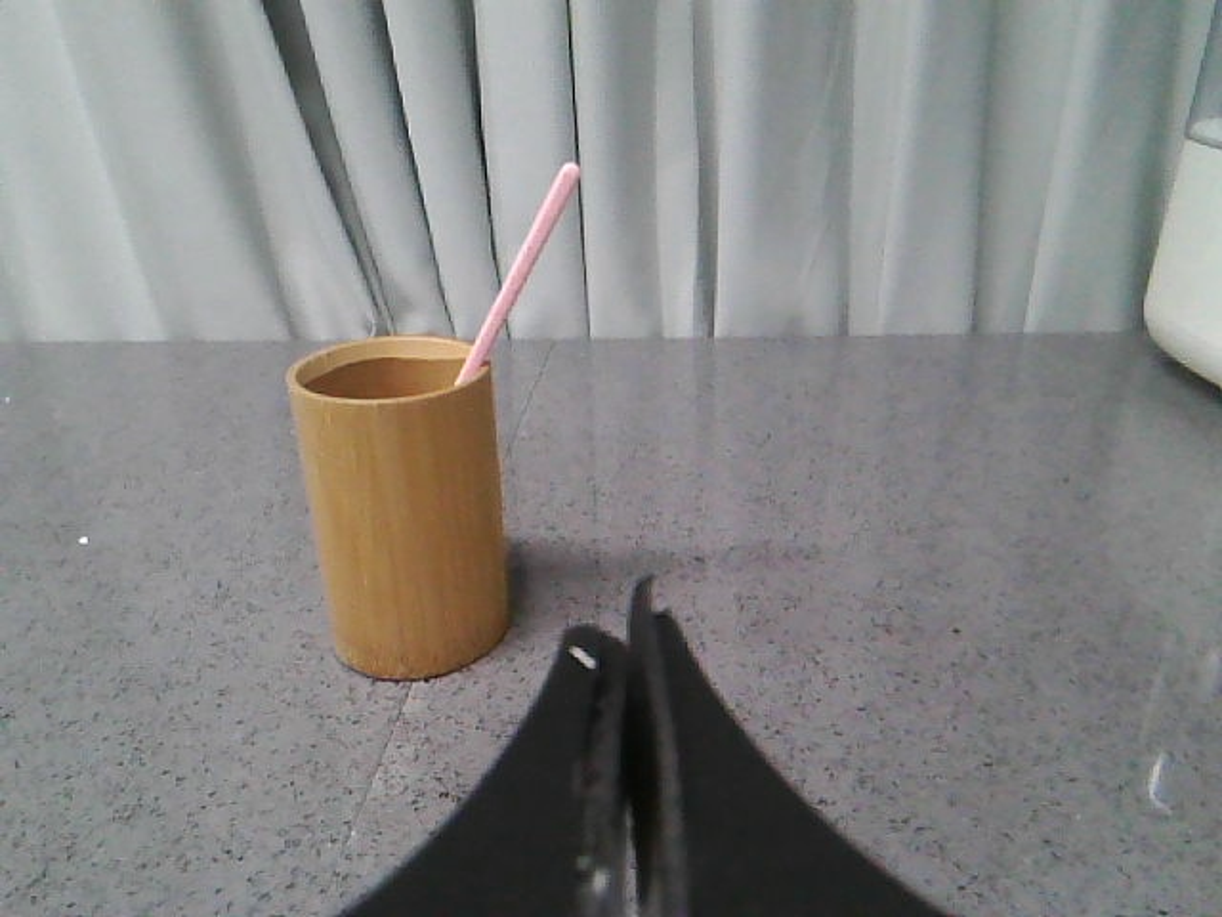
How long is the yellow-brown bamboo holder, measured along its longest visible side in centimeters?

around 14.9 cm

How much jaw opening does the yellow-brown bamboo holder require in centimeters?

I'd say 7.6 cm.

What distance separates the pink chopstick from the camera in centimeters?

It's 36.2 cm away.

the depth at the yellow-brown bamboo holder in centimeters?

The yellow-brown bamboo holder sits about 35.8 cm away.

